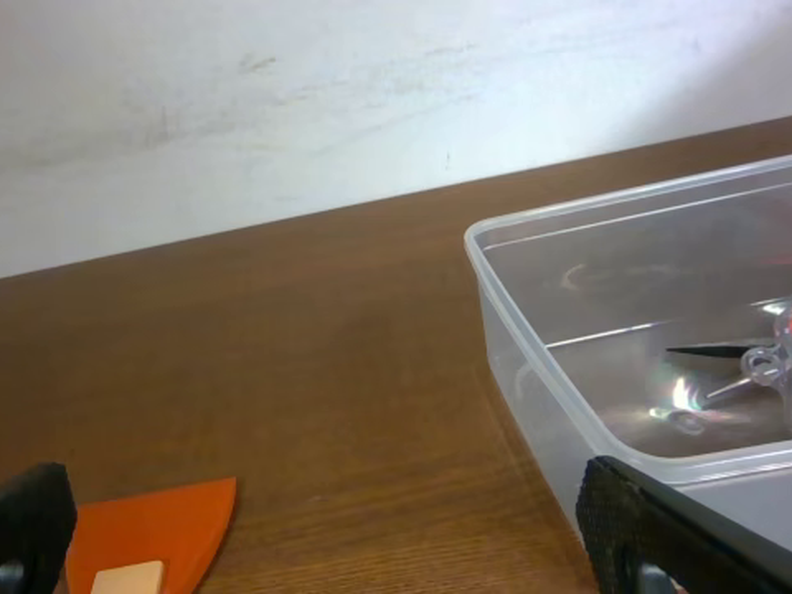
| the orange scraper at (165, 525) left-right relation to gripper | left |
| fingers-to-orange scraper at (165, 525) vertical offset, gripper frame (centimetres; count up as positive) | -17 |
